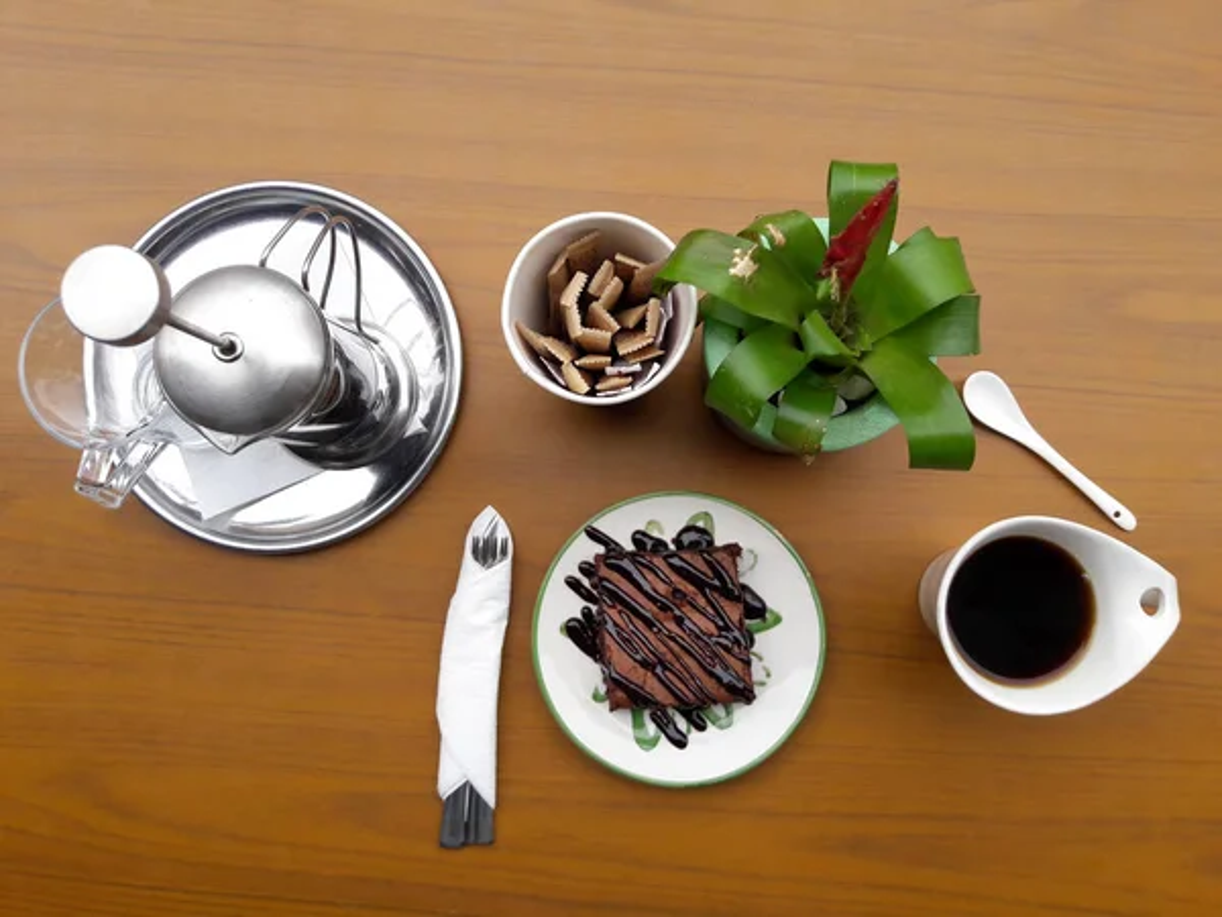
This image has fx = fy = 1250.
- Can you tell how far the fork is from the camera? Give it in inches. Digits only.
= 29.0
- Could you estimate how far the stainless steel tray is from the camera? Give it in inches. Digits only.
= 30.0
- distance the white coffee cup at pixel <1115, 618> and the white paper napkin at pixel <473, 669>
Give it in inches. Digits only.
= 14.5
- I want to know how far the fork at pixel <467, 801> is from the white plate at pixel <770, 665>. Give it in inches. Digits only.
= 7.7
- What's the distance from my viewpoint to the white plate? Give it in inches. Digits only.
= 29.1
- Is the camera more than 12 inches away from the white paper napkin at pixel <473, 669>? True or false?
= True
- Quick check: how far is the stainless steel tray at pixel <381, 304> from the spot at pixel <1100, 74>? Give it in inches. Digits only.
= 18.3
